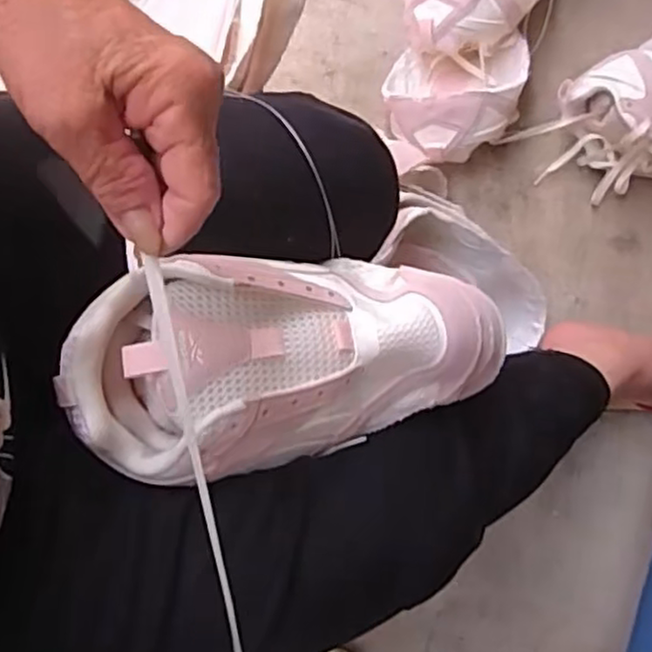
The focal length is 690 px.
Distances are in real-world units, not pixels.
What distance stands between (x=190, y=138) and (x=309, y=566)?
228mm

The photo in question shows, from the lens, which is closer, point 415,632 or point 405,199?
point 405,199

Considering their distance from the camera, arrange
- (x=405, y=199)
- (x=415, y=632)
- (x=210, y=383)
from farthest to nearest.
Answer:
(x=415, y=632) → (x=405, y=199) → (x=210, y=383)

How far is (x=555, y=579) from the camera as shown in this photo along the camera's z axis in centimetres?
71.1

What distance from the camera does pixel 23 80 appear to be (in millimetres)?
227

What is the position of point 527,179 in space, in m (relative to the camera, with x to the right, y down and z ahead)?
(0.235, -0.171, 0.807)

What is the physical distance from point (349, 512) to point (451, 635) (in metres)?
0.42

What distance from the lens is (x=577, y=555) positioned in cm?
71.4

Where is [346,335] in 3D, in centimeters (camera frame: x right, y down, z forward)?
(1.1, 0.5, 37.2)

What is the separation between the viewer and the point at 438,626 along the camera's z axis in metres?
0.71

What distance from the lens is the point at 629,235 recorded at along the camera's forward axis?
0.80m

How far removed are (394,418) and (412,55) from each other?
546mm

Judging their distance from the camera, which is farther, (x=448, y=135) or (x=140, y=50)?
(x=448, y=135)

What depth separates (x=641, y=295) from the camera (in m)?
0.79

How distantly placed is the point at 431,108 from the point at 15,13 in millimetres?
542

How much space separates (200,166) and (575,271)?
0.63 m

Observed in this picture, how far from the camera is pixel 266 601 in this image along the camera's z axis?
0.35 m

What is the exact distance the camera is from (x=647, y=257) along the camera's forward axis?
788 mm

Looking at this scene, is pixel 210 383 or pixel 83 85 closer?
pixel 83 85

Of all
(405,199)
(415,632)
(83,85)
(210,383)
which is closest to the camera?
(83,85)

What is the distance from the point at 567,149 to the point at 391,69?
0.23 meters

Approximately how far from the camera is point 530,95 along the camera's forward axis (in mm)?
865

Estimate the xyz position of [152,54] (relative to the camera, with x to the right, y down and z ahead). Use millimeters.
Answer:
(-58, -91, 232)
